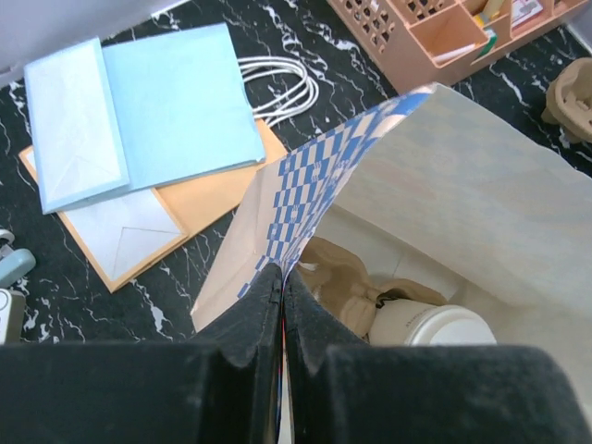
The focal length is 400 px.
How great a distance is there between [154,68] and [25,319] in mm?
335

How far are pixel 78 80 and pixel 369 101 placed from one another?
373mm

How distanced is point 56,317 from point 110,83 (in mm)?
289

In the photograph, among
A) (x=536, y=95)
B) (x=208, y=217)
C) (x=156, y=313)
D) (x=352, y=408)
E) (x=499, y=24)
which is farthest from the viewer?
(x=536, y=95)

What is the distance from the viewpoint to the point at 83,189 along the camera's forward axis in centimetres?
44.9

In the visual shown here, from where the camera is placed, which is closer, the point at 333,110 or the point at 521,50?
the point at 333,110

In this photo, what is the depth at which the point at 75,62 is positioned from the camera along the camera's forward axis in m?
0.491

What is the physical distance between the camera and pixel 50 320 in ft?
1.414

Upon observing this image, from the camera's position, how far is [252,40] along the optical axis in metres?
0.552

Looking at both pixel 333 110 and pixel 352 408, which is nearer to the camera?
pixel 352 408

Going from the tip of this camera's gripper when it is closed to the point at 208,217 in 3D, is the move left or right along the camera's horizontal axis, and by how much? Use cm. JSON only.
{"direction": "left", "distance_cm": 9.9}

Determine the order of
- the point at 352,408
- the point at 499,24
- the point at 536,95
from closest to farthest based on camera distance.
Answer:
the point at 352,408
the point at 499,24
the point at 536,95

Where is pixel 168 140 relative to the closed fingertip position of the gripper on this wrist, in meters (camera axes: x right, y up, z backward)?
(-0.149, 0.118, -0.334)

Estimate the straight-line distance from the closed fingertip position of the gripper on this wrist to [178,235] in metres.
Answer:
0.337

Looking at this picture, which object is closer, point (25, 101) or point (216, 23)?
point (25, 101)

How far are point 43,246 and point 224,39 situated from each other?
34.2 centimetres

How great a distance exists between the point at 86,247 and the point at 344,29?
451mm

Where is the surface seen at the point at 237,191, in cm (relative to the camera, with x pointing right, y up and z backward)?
(-7.2, 3.8, -48.9)

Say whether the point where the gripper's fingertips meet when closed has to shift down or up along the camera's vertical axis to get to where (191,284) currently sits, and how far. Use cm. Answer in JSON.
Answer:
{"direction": "down", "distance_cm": 5.3}

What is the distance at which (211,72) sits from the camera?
0.511m

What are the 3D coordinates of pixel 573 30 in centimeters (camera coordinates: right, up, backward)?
(43.1, 29.6, -62.3)

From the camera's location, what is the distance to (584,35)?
2.049 ft

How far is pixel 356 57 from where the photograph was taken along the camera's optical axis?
1.843 feet

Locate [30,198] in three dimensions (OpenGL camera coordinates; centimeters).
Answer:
(-31.5, 2.8, -46.3)

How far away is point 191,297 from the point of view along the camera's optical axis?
454 mm

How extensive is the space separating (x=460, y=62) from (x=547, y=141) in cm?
18.3

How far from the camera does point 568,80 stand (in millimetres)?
522
